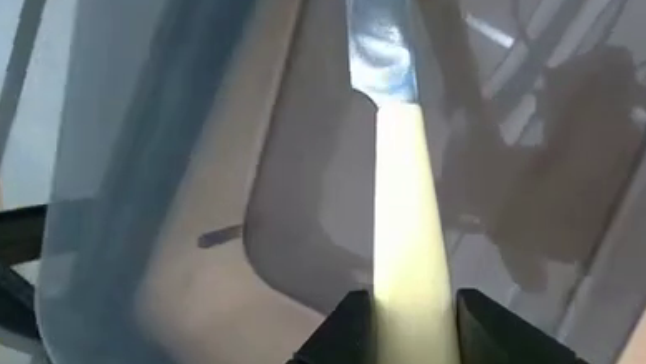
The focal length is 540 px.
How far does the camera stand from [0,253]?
0.240 m

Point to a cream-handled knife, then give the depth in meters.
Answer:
(392, 162), 0.115 meters

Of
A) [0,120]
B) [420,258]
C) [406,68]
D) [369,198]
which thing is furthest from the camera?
[0,120]

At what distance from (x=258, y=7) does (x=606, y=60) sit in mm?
119

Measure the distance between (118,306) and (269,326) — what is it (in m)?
0.063

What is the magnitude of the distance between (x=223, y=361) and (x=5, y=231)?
0.381ft

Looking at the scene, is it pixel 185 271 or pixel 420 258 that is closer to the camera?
pixel 420 258

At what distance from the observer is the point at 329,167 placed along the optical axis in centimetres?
19.3

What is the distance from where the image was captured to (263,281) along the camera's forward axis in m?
0.213

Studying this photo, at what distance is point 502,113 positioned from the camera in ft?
0.531

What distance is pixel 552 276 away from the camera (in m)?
0.160

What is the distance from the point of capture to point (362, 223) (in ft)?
0.624

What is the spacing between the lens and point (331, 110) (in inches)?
7.49

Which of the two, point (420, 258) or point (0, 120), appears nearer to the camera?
point (420, 258)

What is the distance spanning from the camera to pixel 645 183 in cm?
14.6

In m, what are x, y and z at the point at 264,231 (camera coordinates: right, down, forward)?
(-0.022, 0.020, 0.210)

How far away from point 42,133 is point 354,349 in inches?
62.83

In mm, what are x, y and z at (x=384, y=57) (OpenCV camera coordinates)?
(15, -30, 130)
